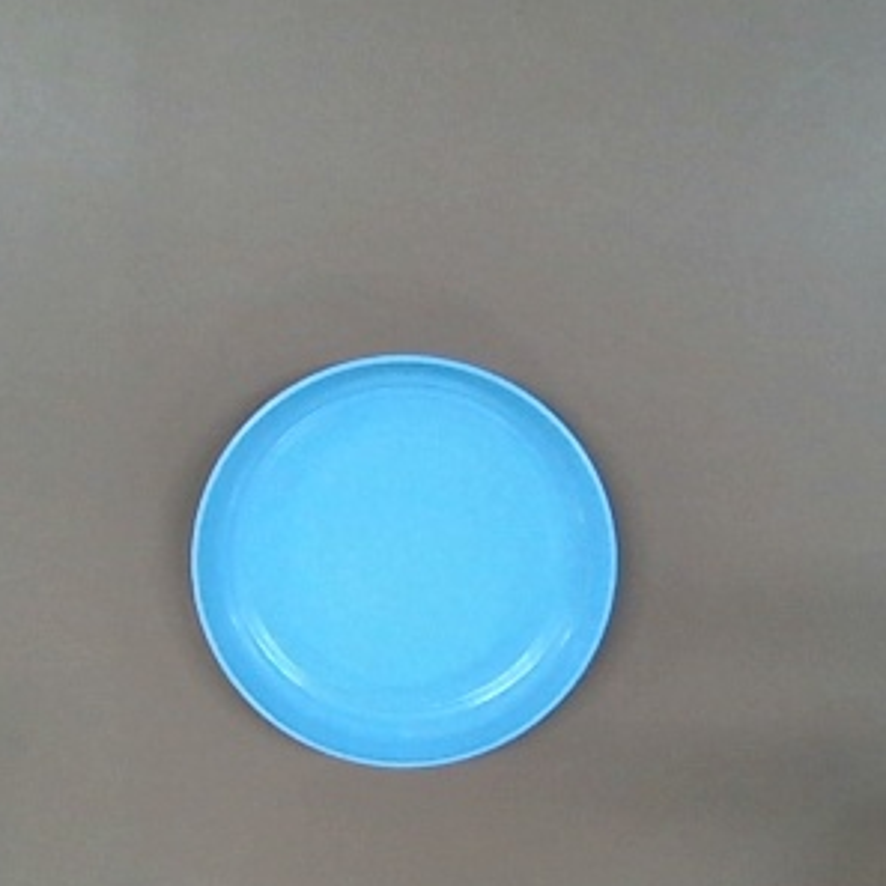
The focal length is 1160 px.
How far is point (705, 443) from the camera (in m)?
0.551
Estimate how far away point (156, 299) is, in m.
0.540
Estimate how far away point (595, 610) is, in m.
0.557
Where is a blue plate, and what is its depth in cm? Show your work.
Location: (404, 529)
Opposite edges: (192, 560), (616, 560)
Apparent size = 616 - 192 = 424 px
Real size ≈ 20.3 cm
Depth = focal length × real size / apparent size = 1160 × 20.3 / 424 = 55.5 cm
